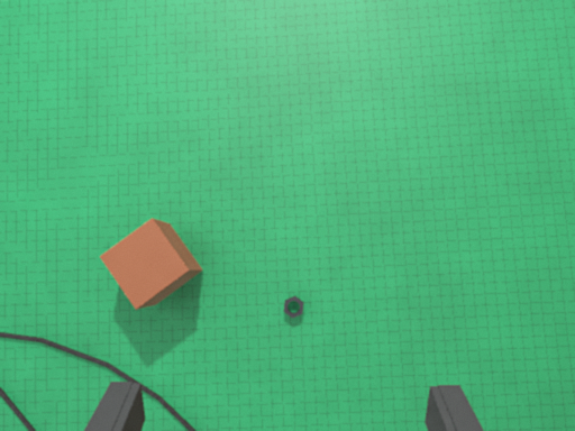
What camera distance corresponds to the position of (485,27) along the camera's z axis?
0.441 metres

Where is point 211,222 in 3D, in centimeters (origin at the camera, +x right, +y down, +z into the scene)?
(-6.7, 0.6, 43.2)

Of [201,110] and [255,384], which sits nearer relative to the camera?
[255,384]

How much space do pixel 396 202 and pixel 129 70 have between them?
27.0cm

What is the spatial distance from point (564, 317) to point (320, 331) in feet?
0.670

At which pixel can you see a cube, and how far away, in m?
(151, 263), 0.379 m

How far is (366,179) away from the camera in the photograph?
16.95 inches

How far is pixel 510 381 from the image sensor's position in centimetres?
40.7

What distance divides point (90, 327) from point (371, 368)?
24.4 centimetres

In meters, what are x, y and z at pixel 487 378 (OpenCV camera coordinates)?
(0.167, 0.136, 0.408)

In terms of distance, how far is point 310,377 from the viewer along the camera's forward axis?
1.359 ft

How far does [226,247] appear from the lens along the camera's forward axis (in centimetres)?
42.9

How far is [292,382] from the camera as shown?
1.359 ft

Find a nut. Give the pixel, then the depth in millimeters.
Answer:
[295,313], 412 millimeters

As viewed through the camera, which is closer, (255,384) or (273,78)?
(255,384)

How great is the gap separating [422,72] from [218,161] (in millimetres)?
199

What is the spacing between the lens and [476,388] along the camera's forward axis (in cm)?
40.8

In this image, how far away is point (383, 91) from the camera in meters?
0.438
